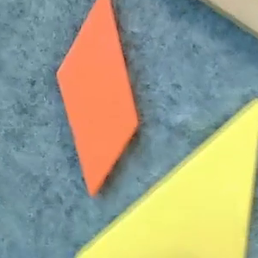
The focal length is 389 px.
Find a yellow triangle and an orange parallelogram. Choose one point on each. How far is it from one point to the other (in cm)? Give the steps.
Yellow triangle: pixel (192, 213), depth ≈ 15.9 cm
Orange parallelogram: pixel (99, 104), depth ≈ 14.8 cm
Offset in the image plane ≈ 5.6 cm
Depth offset = 15.9 - 14.8 = 1.1 cm
Straight-line distance = sqrt(offset in the image plane^2 + depth offset^2) = sqrt(5.6^2 + 1.1^2) = 5.7 cm
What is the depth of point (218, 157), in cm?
14.9
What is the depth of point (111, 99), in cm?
14.6
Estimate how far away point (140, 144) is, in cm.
15.8
